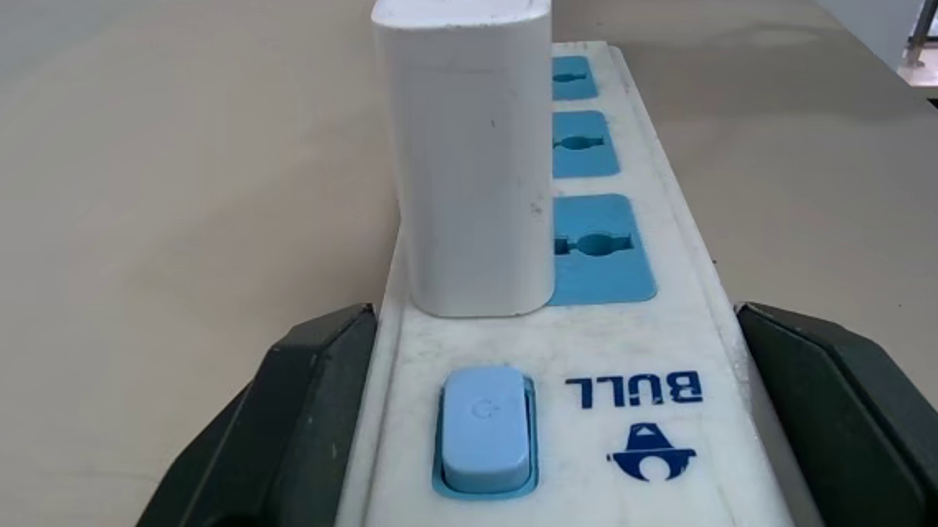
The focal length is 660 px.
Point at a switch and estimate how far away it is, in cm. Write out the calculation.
Location: (485, 447)
Edge pixels: (440, 430), (528, 430)
Apparent span = 528 - 440 = 88 px
Actual span ≈ 1.0 cm
Distance from the camera = focal length * actual span / apparent span = 660 * 1.0 / 88 = 7.5 cm
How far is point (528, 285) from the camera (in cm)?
9.8
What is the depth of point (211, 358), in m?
0.142
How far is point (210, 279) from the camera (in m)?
0.164
